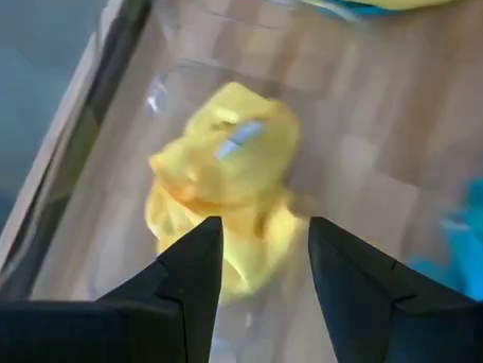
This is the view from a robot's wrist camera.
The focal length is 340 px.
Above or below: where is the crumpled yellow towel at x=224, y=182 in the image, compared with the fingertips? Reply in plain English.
In the image, the crumpled yellow towel at x=224, y=182 is above the fingertips.
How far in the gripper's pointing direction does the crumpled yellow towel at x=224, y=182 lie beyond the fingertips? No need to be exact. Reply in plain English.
4 in ahead.
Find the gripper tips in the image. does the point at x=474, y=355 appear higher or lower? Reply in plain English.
In the image, the point at x=474, y=355 appears lower than the gripper tips.
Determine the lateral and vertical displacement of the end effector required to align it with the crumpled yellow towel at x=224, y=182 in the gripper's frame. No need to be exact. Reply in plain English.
Shift 1 in to the left and 1 in down.
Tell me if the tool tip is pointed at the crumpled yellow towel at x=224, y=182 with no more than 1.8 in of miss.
yep
